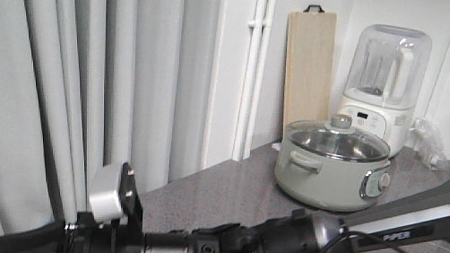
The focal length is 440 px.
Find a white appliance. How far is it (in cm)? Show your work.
Location: (391, 54)
Edges: (348, 77), (417, 97)
Apparent size = √((417 − 348)² + (97 − 77)²) = 72 px
Real size ≈ 20.6 cm
Depth = focal length × real size / apparent size = 440 × 20.6 / 72 = 125.9 cm
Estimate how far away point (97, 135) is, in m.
0.81
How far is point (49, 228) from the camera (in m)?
0.38
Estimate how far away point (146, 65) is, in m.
0.85
